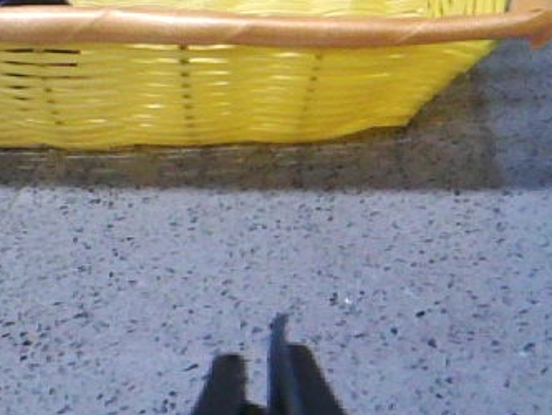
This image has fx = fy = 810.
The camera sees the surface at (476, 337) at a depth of 21 cm.
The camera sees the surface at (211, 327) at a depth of 22 cm.
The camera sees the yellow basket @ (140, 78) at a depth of 25 cm.
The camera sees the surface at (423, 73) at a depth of 25 cm.
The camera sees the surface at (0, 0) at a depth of 30 cm.
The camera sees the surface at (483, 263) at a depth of 24 cm.
